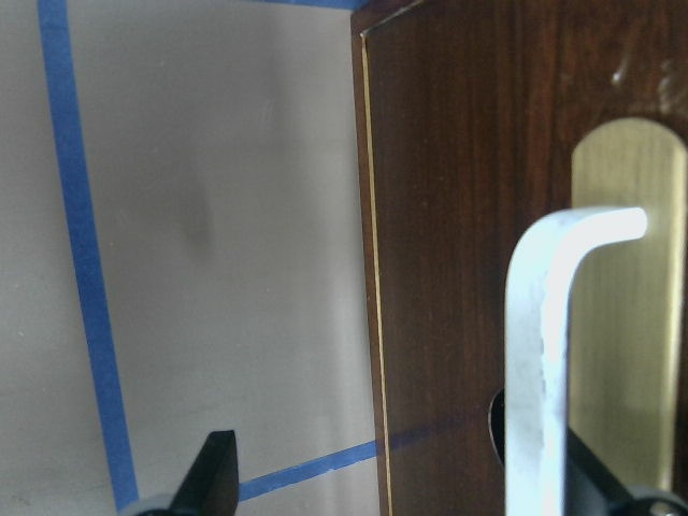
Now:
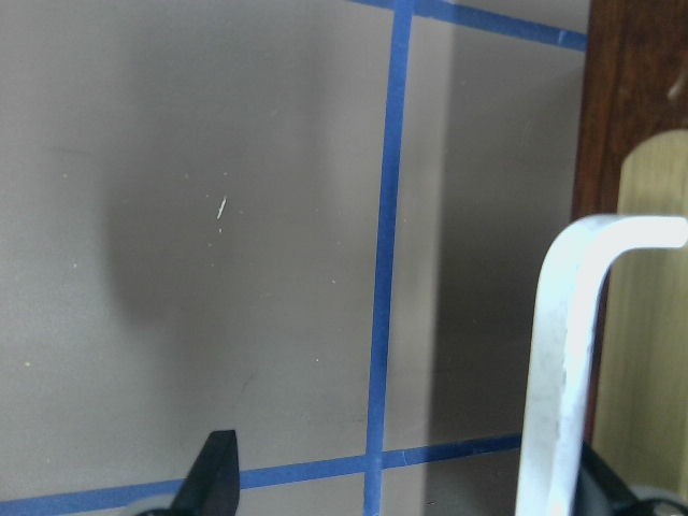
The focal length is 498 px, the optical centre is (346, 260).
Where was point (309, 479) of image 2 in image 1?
out of view
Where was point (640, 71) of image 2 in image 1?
moved
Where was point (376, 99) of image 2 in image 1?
[33, 99]
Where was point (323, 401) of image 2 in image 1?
[41, 476]
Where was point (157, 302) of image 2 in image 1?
out of view
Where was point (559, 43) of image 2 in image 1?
[292, 2]
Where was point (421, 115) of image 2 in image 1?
[108, 111]
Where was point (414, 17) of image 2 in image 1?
out of view
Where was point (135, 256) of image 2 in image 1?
out of view
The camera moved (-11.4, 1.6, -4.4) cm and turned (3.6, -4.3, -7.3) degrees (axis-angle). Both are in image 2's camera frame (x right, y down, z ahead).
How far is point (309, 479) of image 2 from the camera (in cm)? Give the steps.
Match in image 1: out of view, so can't triangulate
Depth by eye ≈ 26.4 cm
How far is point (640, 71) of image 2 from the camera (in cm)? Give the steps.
Match in image 1: it moved, so can't triangulate
Depth by eye ≈ 16.4 cm
